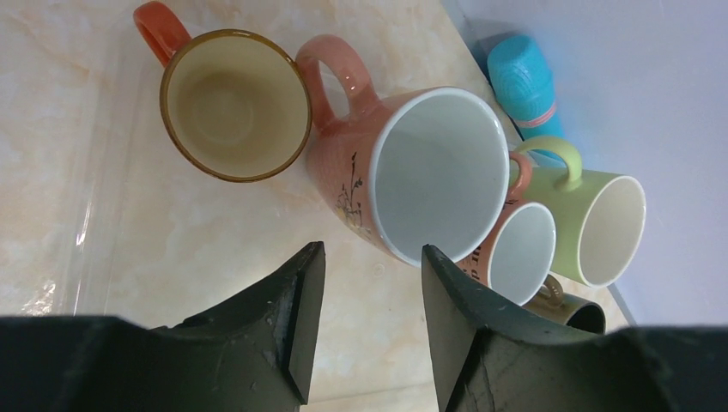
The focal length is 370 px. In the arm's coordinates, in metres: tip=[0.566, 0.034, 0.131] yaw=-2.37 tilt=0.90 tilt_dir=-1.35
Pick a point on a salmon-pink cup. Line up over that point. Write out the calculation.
Salmon-pink cup: at (430, 172)
Going straight down, the gripper lands at: (278, 217)
Gap right in the picture ≈ 0.065 m
Gap up in the picture ≈ 0.030 m
Picture right, in the arm's axes = (cos(yaw), sin(yaw)) = (cos(-2.37), sin(-2.37)) = (-0.717, -0.697)
Picture up, in the arm's axes = (-sin(yaw), cos(yaw)) = (0.697, -0.717)
Move = gap right × picture right + gap up × picture up = 0.065 × (-0.717, -0.697) + 0.030 × (0.697, -0.717) = (-0.026, -0.067) m
New position = tip + move = (0.566, 0.034) + (-0.026, -0.067) = (0.540, -0.033) m
Length of the move = √((-0.026)² + (-0.067)²) = 0.072 m
Lined up before the move (within 0.02 m)? 0.072 ≥ 0.02, so no
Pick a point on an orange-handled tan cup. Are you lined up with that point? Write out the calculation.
Orange-handled tan cup: at (234, 103)
Going straight down, the gripper lands at: (278, 217)
Gap right in the picture ≈ -0.027 m
Gap up in the picture ≈ 0.067 m
Picture right, in the arm's axes = (cos(yaw), sin(yaw)) = (cos(-2.37), sin(-2.37)) = (-0.717, -0.697)
Picture up, in the arm's axes = (-sin(yaw), cos(yaw)) = (0.697, -0.717)
Move = gap right × picture right + gap up × picture up = -0.027 × (-0.717, -0.697) + 0.067 × (0.697, -0.717) = (0.066, -0.029) m
New position = tip + move = (0.566, 0.034) + (0.066, -0.029) = (0.632, 0.005) m
Length of the move = √(0.066² + (-0.029)²) = 0.072 m
Lined up (within 0.02 m)? 0.072 ≥ 0.02, so no
